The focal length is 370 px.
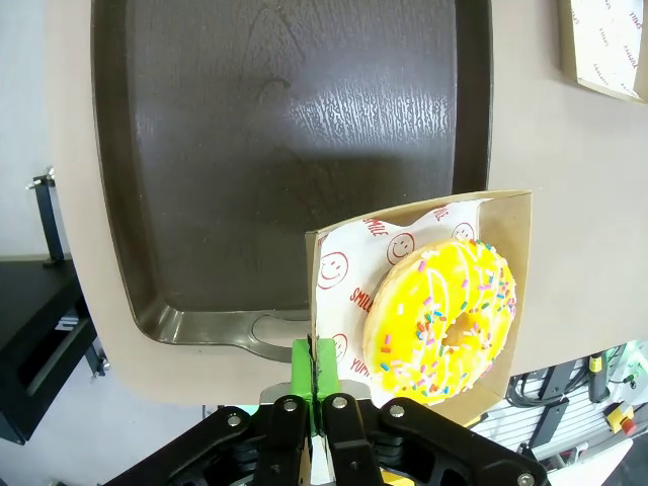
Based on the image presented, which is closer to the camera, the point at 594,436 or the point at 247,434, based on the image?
the point at 247,434

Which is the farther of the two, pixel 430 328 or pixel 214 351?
pixel 214 351

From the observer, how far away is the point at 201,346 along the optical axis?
0.328 m

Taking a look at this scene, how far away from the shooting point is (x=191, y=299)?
0.305 m

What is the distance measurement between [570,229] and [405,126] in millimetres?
204

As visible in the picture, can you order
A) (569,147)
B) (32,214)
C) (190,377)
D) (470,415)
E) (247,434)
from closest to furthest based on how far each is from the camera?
(247,434) → (470,415) → (569,147) → (190,377) → (32,214)

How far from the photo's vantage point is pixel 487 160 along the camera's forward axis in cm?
24.7

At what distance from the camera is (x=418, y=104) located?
253mm

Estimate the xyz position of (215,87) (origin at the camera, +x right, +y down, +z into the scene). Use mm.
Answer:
(-78, -116, 240)

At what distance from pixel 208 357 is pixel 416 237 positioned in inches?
9.76

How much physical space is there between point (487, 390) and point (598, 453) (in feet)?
3.277

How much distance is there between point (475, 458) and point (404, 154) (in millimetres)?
229

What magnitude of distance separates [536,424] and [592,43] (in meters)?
0.763

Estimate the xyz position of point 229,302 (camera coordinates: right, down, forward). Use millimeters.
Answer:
(-81, 47, 308)

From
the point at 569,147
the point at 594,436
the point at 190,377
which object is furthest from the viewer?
the point at 594,436

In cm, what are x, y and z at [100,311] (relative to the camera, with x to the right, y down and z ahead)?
(-21.8, 6.2, 31.0)

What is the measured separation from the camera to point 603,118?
10.46 inches

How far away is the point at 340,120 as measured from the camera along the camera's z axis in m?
0.255

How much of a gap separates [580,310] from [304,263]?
12.84 inches

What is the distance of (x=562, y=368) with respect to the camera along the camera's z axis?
57.6cm

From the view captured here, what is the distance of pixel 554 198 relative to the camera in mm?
294

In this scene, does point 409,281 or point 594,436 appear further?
point 594,436

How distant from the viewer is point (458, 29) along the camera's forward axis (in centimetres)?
23.0
